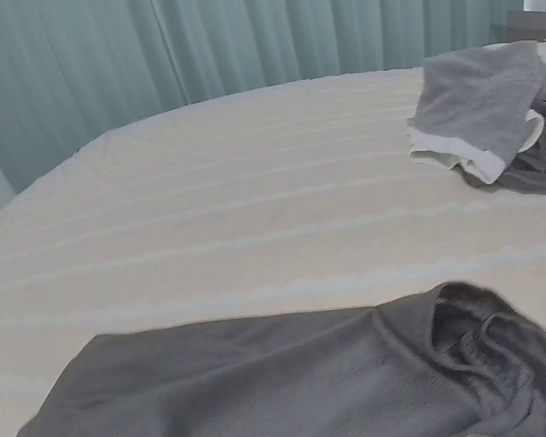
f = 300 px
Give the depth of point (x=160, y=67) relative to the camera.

152.6 cm.

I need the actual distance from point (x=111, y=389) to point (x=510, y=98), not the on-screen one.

approx 45.7 cm

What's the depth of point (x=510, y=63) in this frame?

Approximately 30.1 cm.

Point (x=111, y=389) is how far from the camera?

Somewhere near 16.9 cm.

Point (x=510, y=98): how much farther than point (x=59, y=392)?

Depth difference is 9.9 cm.

